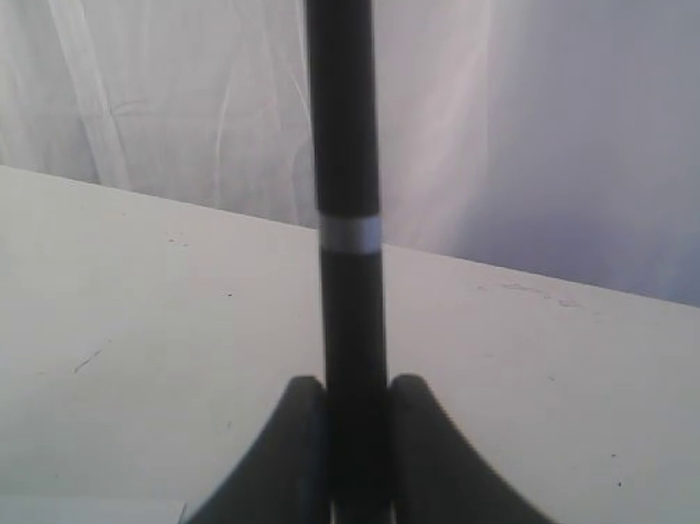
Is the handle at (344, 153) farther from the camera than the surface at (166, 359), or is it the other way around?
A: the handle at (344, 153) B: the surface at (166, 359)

B

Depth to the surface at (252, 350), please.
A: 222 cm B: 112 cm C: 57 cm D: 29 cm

C

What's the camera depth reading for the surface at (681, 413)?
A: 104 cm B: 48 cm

B

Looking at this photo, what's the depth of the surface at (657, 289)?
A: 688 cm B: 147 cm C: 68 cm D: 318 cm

C

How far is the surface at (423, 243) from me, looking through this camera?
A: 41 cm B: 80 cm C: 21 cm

B

